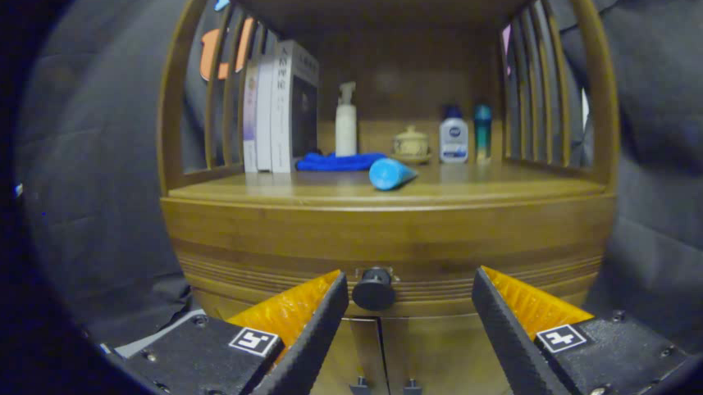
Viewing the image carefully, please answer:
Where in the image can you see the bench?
(452,187)

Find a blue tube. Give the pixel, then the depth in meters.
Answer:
(391, 174), 0.264 meters

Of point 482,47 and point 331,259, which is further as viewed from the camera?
point 482,47

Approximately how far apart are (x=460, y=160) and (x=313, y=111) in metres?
0.34

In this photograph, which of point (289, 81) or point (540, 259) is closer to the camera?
point (540, 259)

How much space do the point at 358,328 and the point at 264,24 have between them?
2.113 feet

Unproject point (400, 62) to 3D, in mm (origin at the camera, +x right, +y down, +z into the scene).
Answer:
(97, -347, 525)

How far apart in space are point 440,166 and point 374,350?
37.5 centimetres

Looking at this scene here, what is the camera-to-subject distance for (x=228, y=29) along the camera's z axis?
1.099ft

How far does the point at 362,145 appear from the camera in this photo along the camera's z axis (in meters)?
0.59

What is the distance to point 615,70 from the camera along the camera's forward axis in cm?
41.8

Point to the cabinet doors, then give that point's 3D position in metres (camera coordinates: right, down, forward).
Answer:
(375, 365), at (0.015, 0.253, 0.287)

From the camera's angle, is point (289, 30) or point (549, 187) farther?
point (289, 30)

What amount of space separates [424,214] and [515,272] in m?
0.12

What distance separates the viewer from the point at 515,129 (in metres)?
0.46

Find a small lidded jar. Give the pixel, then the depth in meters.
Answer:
(411, 144), 0.500 meters

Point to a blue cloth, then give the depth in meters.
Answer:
(337, 161), 0.462 meters

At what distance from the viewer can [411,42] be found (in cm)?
50.8

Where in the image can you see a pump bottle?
[346, 121]

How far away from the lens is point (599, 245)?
203 mm

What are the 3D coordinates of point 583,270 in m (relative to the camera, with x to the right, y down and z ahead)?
(0.256, 0.107, 0.211)

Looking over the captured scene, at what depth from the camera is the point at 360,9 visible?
414mm

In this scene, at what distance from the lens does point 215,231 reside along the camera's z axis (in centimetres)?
27.7
